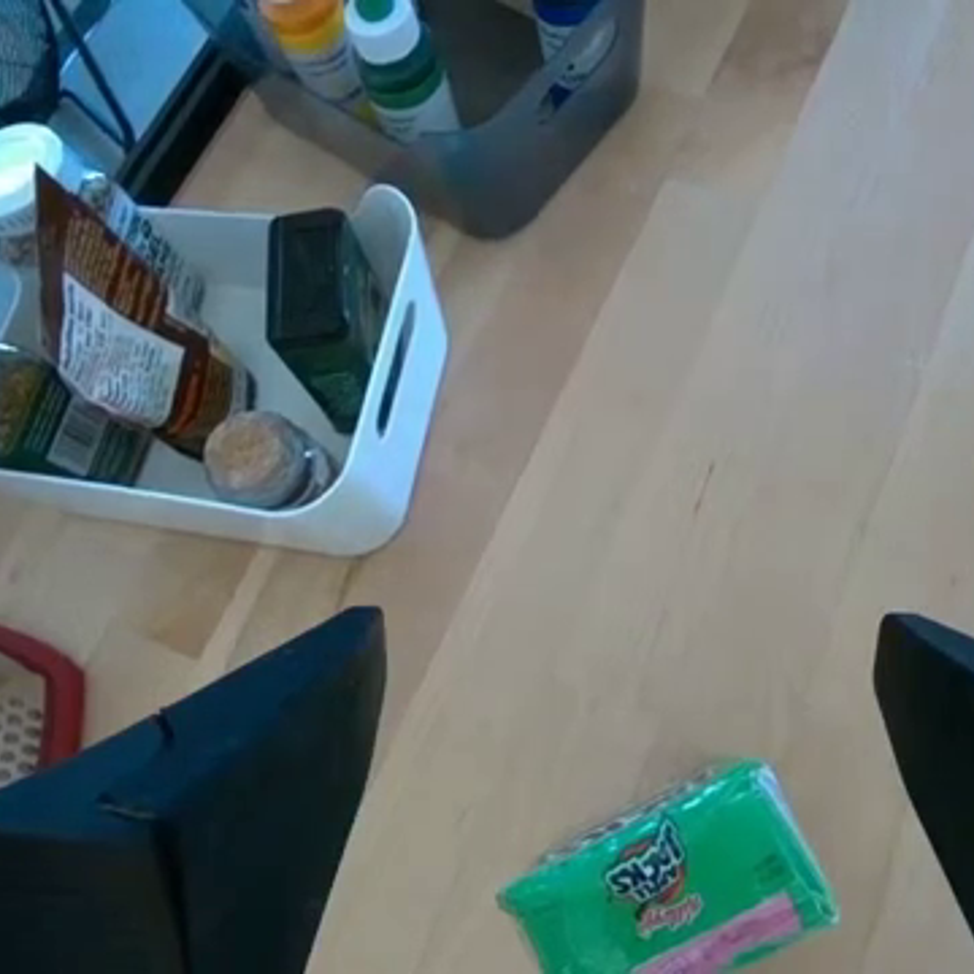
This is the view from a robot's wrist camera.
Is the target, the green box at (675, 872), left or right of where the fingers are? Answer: The answer is right.
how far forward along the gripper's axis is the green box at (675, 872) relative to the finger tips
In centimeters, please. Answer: It's 6.5 centimeters.
